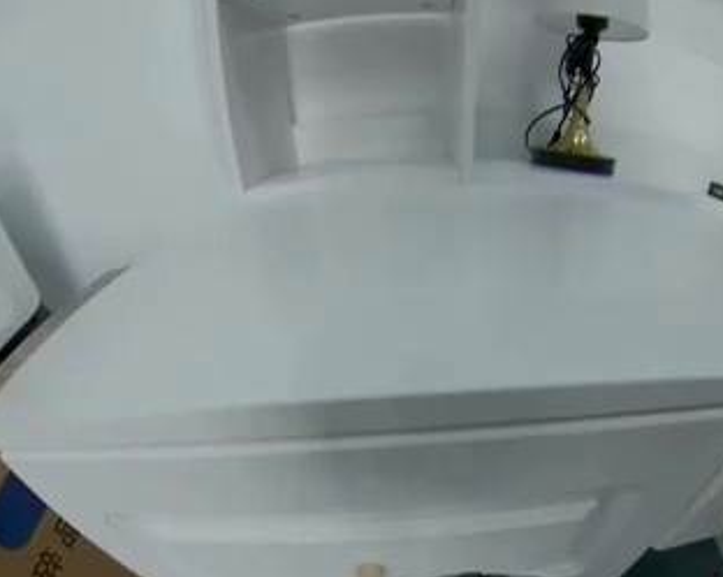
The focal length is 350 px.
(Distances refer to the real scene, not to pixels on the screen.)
Between the spot at pixel (256, 290) and the spot at pixel (510, 381), the distance is 5.4 inches.
When the spot at pixel (256, 290) and the spot at pixel (202, 390) are compared by camera distance, the farther is the spot at pixel (256, 290).
The spot at pixel (677, 330) sits 4.2 inches from the camera.
The spot at pixel (510, 381) appears at a camera distance of 3.8 inches.
The spot at pixel (582, 443) is at a depth of 3.5 inches.
The distance from the camera to the spot at pixel (235, 235) is 12.2 inches.
A string stretched from the spot at pixel (235, 235) to the spot at pixel (582, 443) would measure 11.7 inches.
